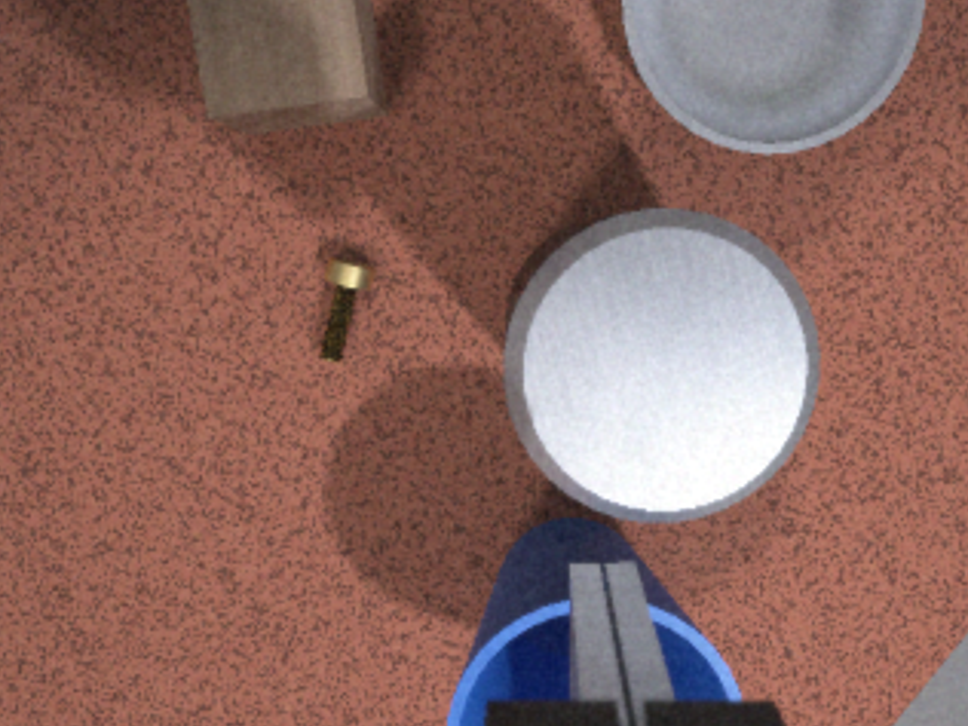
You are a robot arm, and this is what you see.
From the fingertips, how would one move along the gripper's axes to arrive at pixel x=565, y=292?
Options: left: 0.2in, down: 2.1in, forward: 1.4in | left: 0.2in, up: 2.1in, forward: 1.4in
left: 0.2in, up: 2.1in, forward: 1.4in
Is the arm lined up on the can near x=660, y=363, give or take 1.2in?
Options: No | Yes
No
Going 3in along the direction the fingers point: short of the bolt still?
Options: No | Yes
Yes
